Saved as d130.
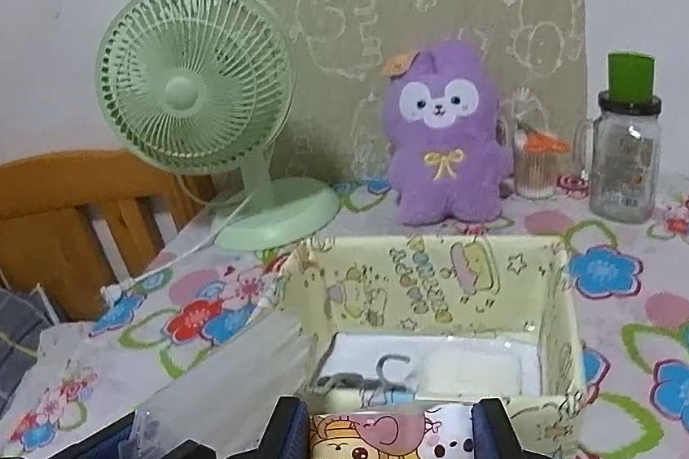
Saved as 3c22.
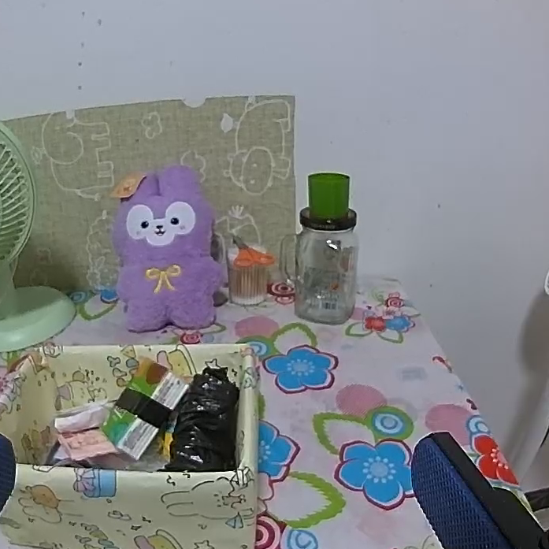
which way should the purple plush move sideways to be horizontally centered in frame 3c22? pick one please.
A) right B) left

A

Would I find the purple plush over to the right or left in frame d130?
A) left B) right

B

